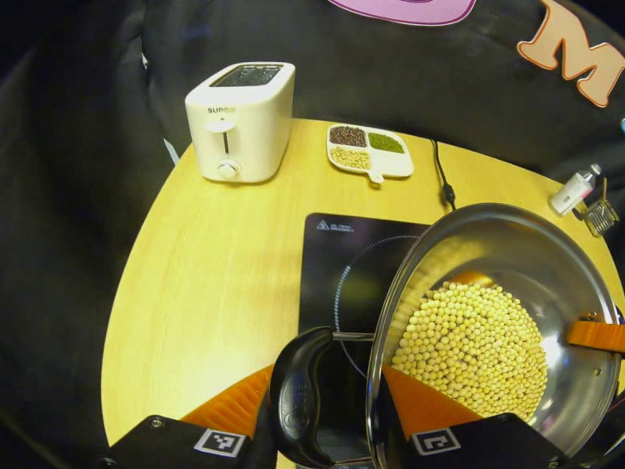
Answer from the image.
range to the spot at x=265, y=202 - 0.372 meters
the spot at x=283, y=229 vs the spot at x=117, y=244 closest - the spot at x=283, y=229
true distance the spot at x=525, y=274 to the spot at x=117, y=244 - 0.741 meters
lens-to-spot at x=232, y=152 distance - 0.329 meters
